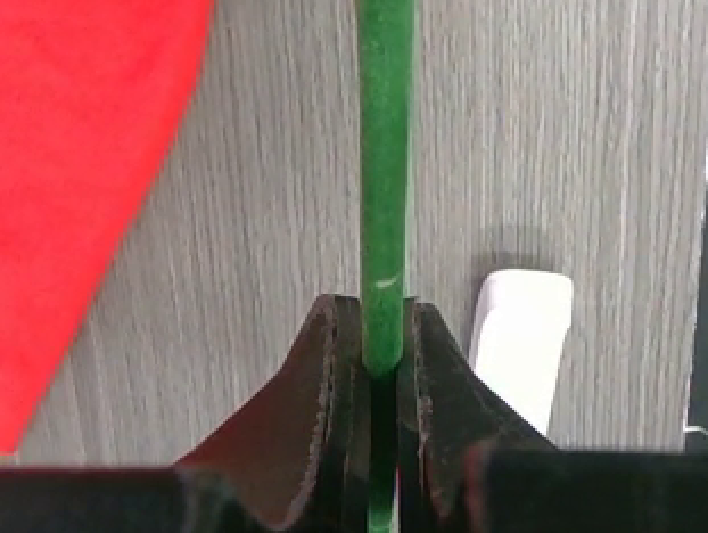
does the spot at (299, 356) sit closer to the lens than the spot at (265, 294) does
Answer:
yes
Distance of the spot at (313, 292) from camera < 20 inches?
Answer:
yes
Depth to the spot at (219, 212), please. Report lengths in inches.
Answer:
12.5 inches
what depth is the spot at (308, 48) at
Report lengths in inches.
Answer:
11.6 inches
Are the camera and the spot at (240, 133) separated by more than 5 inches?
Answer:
yes
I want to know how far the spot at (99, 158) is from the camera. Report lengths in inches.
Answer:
11.6 inches
